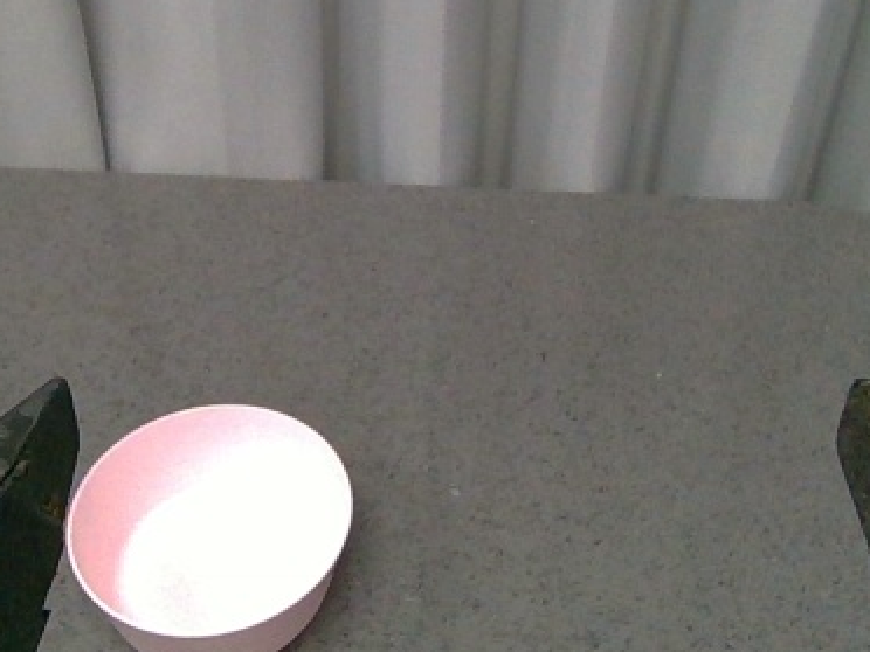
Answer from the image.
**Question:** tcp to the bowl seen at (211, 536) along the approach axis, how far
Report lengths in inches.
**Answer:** 9

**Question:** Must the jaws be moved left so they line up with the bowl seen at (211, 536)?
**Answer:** Yes.

